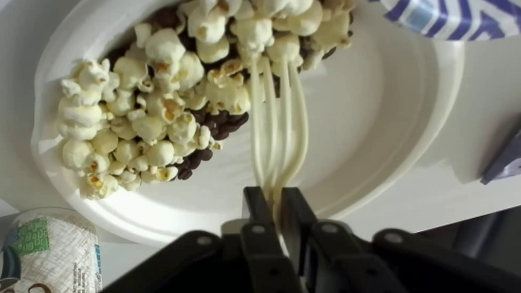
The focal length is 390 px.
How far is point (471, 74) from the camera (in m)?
0.22
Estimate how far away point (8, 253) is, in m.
0.24
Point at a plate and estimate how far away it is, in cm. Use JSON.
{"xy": [369, 150], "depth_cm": 24.3}
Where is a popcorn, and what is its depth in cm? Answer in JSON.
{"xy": [149, 128], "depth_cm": 18.0}
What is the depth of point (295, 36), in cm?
16.2
